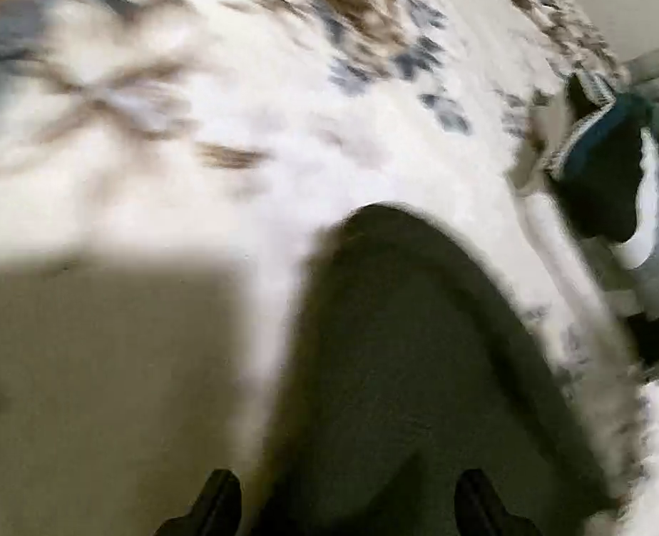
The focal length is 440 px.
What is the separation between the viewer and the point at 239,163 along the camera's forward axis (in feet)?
0.63

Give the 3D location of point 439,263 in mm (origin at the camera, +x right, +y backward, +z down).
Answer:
(60, -238, -3)

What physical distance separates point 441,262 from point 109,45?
206 millimetres

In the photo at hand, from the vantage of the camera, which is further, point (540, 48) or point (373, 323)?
point (540, 48)

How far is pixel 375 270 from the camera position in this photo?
0.695ft

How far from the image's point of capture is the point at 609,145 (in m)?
0.33

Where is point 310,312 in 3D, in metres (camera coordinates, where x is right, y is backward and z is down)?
(-0.008, -0.191, 0.019)

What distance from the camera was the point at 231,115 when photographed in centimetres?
19.7

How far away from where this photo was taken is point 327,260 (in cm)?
20.6

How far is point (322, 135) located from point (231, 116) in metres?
0.05

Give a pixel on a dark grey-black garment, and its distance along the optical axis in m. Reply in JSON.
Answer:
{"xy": [400, 377], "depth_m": 0.193}

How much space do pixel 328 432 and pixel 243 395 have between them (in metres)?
0.04

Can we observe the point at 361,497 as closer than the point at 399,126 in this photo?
Yes

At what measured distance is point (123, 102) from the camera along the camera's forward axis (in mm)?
167

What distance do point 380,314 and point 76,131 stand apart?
0.16 metres

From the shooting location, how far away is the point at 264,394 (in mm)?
167

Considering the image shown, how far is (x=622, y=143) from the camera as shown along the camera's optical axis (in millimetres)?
342

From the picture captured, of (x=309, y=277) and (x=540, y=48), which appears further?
(x=540, y=48)
